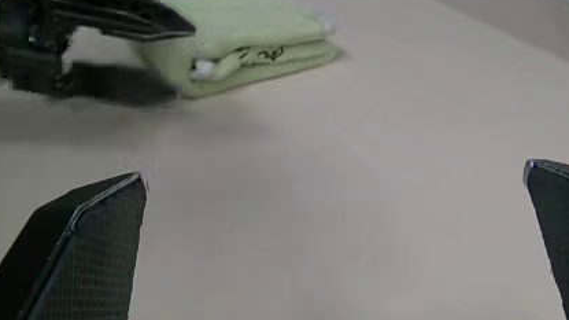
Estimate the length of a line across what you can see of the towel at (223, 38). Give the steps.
Physical size ≈ 16.4 cm
Edge pixels: (140, 54), (326, 20)
Apparent size = √((326 − 140)² + (54 − 20)²) = 189 px
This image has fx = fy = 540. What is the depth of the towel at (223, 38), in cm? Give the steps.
Distance from the camera = focal length × physical size ÷ apparent size = 540 × 16.4 ÷ 189 = 46.9 cm
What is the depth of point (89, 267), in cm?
7.3
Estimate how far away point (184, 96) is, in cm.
42.9
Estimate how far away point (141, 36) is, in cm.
32.7
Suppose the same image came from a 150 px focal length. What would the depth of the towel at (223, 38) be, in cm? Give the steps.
Distance from the camera = focal length × physical size ÷ apparent size = 150 × 16.4 ÷ 189 = 13.0 cm
